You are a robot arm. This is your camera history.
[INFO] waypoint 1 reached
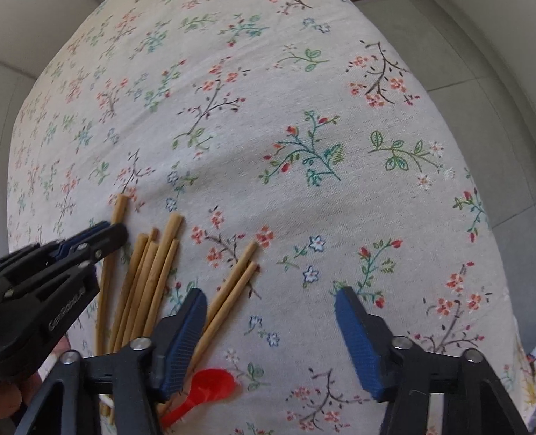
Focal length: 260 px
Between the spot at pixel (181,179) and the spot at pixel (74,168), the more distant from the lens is the spot at pixel (74,168).
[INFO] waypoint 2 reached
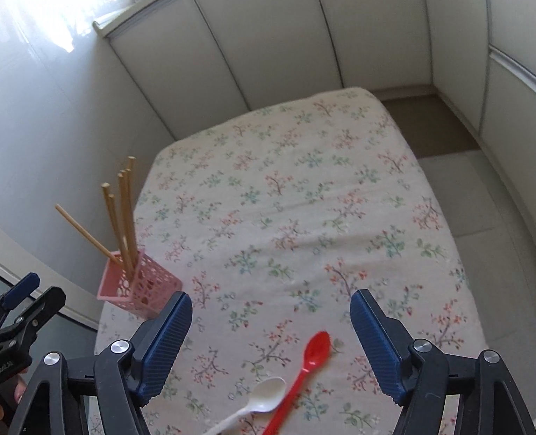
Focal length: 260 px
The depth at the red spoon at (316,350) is 0.25 m.
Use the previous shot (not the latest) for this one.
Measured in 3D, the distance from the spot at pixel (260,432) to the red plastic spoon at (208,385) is 0.05 m.
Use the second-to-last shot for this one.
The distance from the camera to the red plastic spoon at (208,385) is 0.14 m.
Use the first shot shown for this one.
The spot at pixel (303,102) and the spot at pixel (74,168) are 0.24 m apart.
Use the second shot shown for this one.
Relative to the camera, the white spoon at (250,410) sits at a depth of 0.23 m.
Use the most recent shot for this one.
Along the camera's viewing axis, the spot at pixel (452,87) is 0.66 m out.
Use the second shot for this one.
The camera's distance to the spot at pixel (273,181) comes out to 0.44 m.
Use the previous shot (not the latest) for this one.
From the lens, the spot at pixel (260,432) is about 0.14 m away.
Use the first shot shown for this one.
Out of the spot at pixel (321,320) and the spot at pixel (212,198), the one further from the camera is the spot at pixel (212,198).
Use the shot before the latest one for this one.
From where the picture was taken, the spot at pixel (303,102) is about 0.14 m away.
